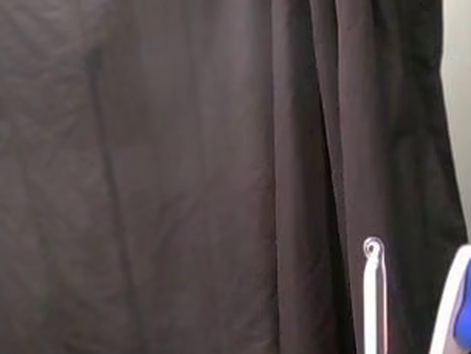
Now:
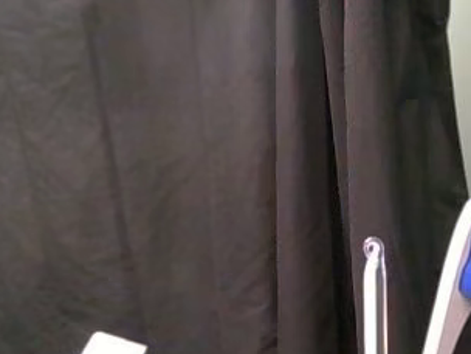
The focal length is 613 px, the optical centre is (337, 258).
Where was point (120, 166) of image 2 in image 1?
[123, 206]
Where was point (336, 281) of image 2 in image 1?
[338, 316]
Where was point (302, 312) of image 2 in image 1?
[305, 348]
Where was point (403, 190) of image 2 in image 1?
[401, 226]
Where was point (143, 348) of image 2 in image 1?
out of view
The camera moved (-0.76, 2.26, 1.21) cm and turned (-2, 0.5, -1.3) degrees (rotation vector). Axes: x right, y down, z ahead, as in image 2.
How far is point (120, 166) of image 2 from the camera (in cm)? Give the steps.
Match in image 1: (123, 206)
Lens distortion: small
Without the rotation = (123, 206) rotated by (2, -0.5, 1.3) degrees = (118, 179)
Shift in y = 179 - 166 = 13 px
Pixels from centre = 179 - 258 = -79 px
Depth = (focal length × move down - pixels from centre × move ahead) / shift = (613 × 2.26 - (-79) × 1.21) / 13 = (1385.38 - (-95.59)) / 13 = 1480.97 / 13 = 113.9 cm
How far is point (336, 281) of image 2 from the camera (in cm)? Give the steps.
Match in image 1: (338, 316)
Lens distortion: small
Without the rotation = (338, 316) rotated by (2, -0.5, 1.3) degrees = (332, 294)
Shift in y = 294 - 281 = 13 px
Pixels from centre = 294 - 258 = 36 px
Depth = (focal length × move down - pixels from centre × move ahead) / shift = (613 × 2.26 - 36 × 1.21) / 13 = (1385.38 - 43.56) / 13 = 1341.82 / 13 = 103.2 cm
